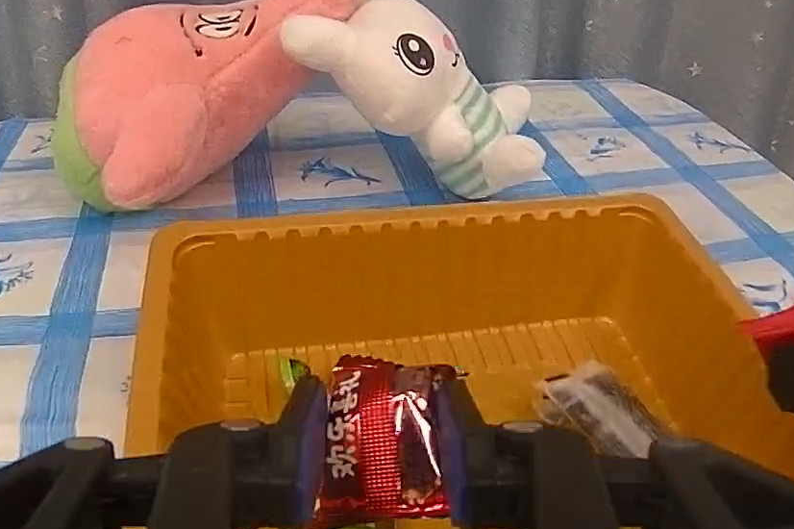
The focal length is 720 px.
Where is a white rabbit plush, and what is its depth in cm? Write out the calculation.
Position in the image: (433, 91)
Edge pixels: (344, 19), (534, 180)
Apparent size = √((534 - 344)² + (180 - 19)²) = 249 px
Actual size ≈ 16.2 cm
Distance = focal length × actual size / apparent size = 720 × 16.2 / 249 = 46.8 cm
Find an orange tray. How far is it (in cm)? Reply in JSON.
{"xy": [405, 227], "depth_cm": 35.3}
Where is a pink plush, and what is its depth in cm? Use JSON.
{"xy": [175, 102], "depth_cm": 42.3}
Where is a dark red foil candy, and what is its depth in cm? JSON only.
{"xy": [381, 454], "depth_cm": 13.6}
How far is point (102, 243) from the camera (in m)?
0.446
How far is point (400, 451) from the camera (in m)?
0.136
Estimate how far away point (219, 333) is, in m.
0.348
